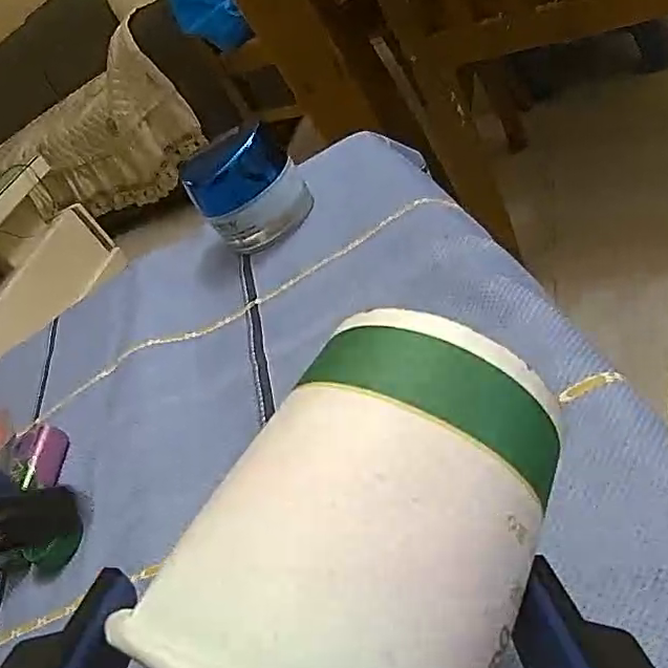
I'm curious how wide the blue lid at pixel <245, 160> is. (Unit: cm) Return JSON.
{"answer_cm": 5.9}
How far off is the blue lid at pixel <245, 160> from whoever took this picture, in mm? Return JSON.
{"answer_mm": 347}
